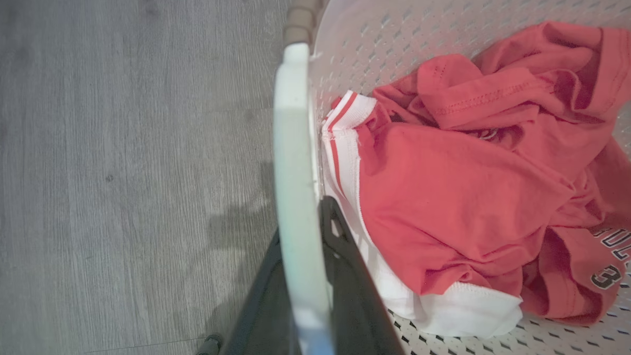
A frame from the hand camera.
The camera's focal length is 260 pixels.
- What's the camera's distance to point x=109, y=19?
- The range from the camera to point x=109, y=19 is 36.8 cm.
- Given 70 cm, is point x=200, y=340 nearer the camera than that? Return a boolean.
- True
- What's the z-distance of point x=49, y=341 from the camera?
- Looking through the camera, point x=49, y=341 is about 34.1 cm away.
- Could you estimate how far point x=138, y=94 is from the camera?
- The depth at point x=138, y=94 is 36.5 cm.
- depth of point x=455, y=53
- Along the camera's viewing axis, point x=455, y=53 is 16.6 cm out.
